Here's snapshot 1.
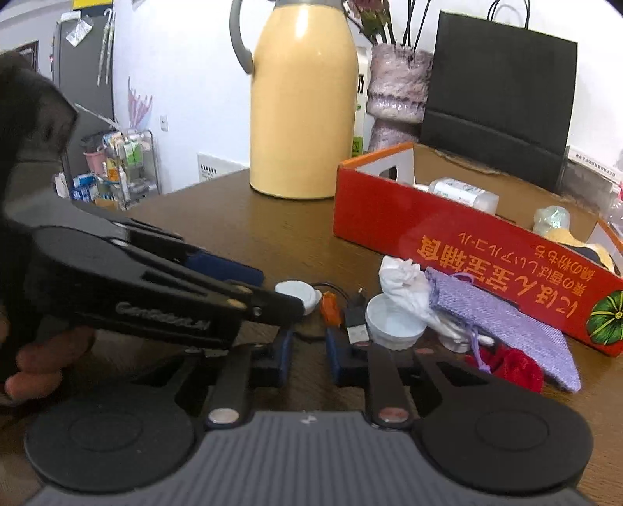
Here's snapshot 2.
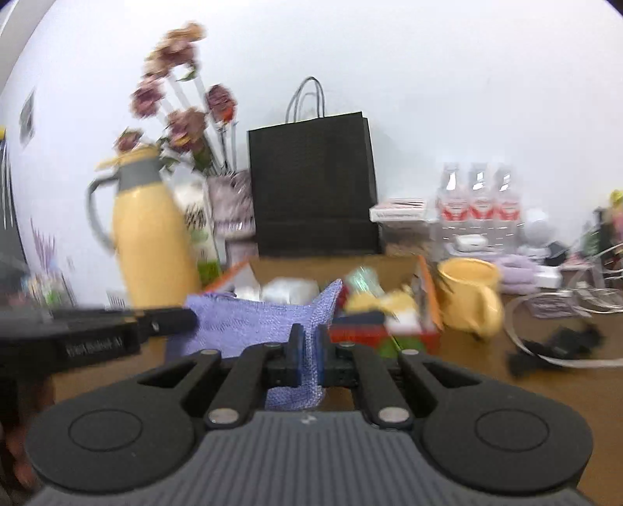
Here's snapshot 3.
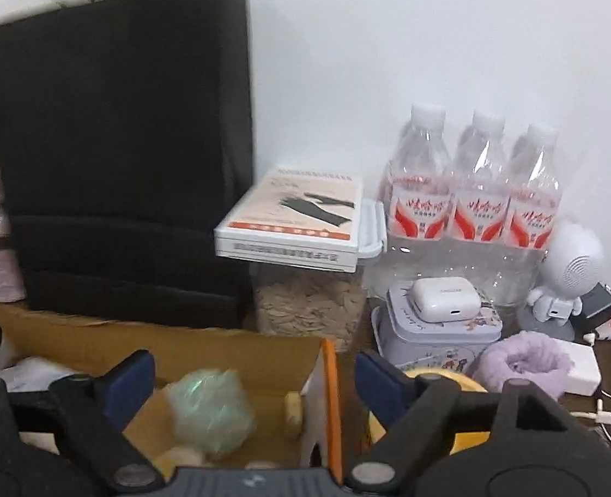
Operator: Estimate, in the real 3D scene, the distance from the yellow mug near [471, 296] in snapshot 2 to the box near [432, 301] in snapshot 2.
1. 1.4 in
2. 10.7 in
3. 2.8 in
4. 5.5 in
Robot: 3. 2.8 in
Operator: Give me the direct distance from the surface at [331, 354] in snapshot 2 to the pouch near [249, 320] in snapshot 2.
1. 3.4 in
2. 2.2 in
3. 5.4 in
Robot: 1. 3.4 in
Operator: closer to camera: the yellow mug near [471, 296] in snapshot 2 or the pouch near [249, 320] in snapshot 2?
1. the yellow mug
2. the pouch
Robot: 2. the pouch
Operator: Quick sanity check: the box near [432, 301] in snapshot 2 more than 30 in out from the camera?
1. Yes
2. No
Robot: 2. No
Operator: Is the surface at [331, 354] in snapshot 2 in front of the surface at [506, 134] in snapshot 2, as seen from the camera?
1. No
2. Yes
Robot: 2. Yes
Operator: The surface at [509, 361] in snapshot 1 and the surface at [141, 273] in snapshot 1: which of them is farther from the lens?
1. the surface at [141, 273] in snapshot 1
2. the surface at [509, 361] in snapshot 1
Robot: 2. the surface at [509, 361] in snapshot 1
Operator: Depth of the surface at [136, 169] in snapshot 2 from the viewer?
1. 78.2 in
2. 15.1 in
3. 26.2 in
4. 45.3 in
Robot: 2. 15.1 in
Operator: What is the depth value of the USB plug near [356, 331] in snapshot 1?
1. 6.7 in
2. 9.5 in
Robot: 1. 6.7 in
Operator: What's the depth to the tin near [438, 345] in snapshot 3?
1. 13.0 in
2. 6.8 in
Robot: 1. 13.0 in
